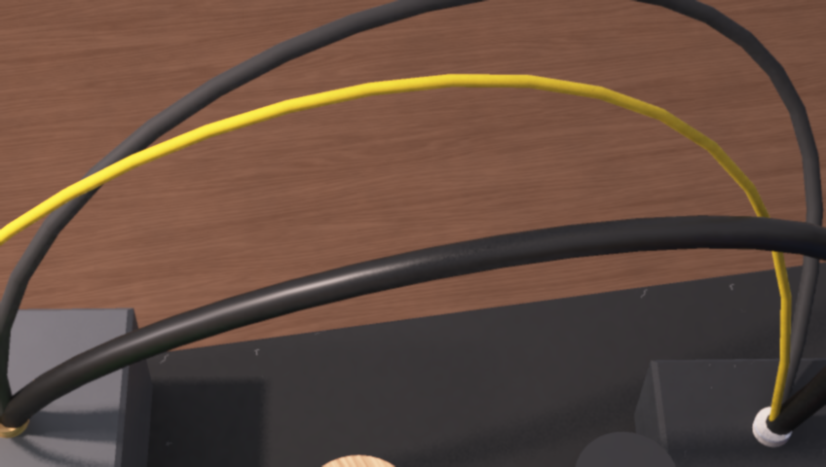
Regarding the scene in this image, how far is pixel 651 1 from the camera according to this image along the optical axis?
1.769 feet

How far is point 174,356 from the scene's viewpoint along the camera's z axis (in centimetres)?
67.1

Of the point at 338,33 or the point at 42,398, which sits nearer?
the point at 338,33

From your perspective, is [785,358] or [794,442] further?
[794,442]

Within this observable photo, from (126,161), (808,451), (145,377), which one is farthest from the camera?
(145,377)

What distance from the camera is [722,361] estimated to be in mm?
618

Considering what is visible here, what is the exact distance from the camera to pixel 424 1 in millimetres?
497

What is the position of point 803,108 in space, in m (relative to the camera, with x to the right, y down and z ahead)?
(0.144, -0.046, 0.587)

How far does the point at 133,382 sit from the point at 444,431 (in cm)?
13.2

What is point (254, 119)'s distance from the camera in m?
0.42

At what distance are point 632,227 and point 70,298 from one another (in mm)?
1091

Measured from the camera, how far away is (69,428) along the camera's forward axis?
57.7 centimetres

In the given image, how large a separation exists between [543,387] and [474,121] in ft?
3.17

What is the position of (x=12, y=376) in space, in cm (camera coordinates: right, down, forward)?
(-14.9, 5.3, 58.8)

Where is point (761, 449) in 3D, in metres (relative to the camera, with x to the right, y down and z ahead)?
(0.131, 0.081, 0.597)

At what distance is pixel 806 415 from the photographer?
0.58m

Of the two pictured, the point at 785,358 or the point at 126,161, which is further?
the point at 785,358

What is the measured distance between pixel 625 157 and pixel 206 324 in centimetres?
113.7

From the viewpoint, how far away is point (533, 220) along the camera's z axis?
5.092 feet

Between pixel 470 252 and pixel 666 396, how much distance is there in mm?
165

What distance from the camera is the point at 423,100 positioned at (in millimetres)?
1631

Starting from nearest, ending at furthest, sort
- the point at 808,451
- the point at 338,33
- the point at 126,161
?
the point at 126,161
the point at 338,33
the point at 808,451
